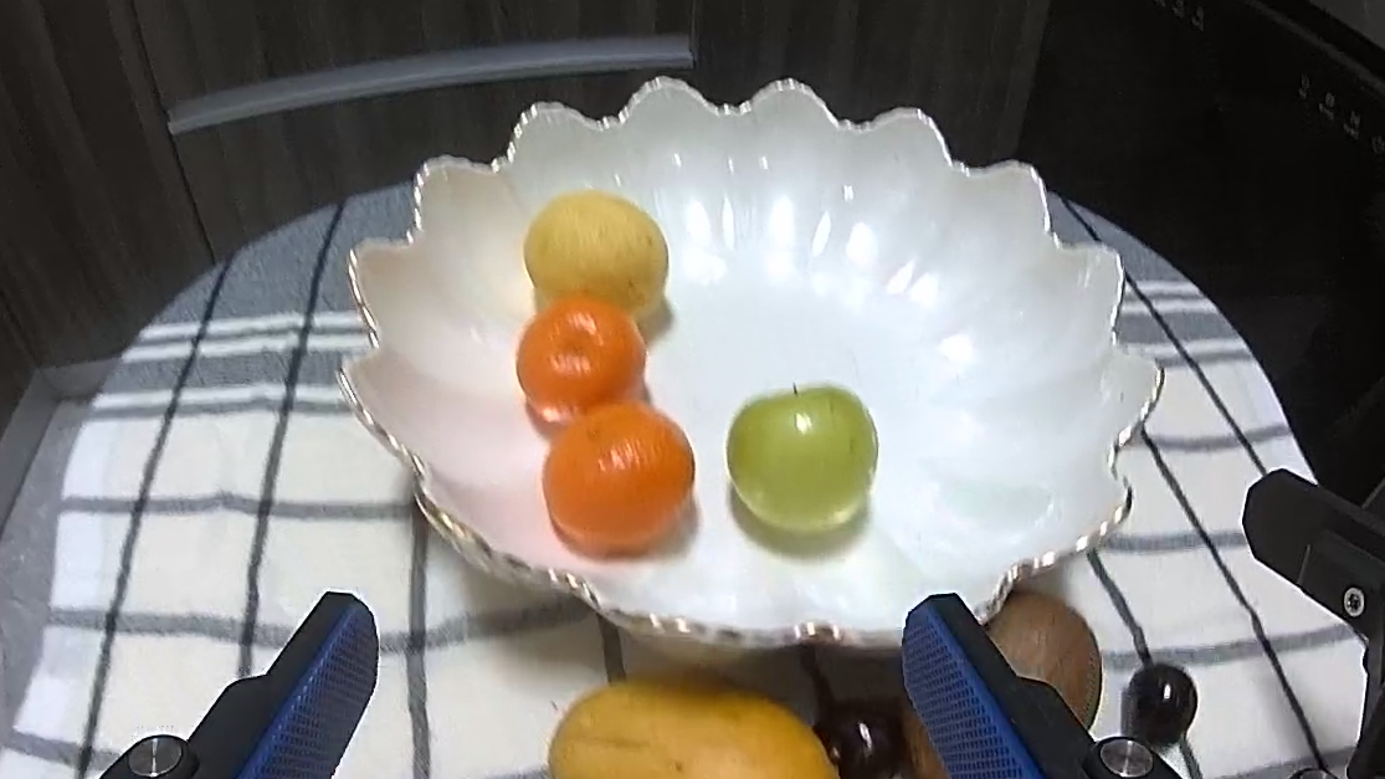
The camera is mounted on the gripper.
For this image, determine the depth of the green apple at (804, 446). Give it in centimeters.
~22.0 centimeters
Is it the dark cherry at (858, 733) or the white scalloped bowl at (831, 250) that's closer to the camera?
the dark cherry
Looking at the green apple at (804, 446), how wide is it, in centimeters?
~4.6 centimeters
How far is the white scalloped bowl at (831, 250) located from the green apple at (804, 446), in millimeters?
~154 millimeters
